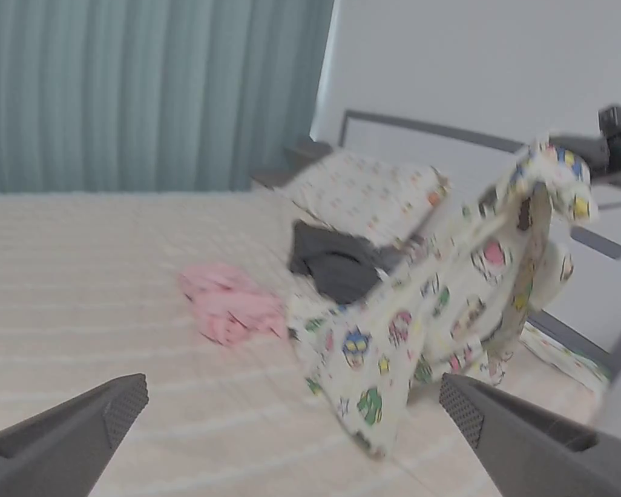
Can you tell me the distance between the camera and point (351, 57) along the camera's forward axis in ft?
4.844

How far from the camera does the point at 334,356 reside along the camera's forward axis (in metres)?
0.458

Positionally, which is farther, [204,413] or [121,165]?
[121,165]

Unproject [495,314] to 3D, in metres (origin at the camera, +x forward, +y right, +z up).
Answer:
(0.341, 0.219, -0.080)

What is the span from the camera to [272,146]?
5.898 ft

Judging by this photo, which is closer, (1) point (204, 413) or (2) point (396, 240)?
(1) point (204, 413)

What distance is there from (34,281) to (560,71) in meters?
1.473

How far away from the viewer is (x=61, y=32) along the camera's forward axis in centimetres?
91.6

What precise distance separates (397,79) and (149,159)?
1.226m

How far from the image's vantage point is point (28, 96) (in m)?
0.961

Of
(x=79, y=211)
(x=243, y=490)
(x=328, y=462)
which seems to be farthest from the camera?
(x=79, y=211)

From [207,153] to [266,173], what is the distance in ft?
1.260

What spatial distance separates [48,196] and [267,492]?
4.268 feet

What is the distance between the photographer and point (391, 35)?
1219mm

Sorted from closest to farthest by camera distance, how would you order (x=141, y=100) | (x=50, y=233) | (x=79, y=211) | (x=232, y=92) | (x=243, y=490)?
(x=243, y=490) < (x=50, y=233) < (x=79, y=211) < (x=141, y=100) < (x=232, y=92)

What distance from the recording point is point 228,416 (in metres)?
0.417

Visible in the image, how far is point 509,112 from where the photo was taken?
0.837m

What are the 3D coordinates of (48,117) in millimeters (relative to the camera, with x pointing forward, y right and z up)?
(1051, -1172, 569)

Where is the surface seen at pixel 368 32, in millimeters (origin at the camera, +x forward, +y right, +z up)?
(1334, 303, 1061)

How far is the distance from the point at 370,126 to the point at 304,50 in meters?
0.674

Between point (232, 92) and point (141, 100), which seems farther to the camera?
point (232, 92)

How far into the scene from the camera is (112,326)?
519 mm

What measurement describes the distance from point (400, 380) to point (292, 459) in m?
0.182
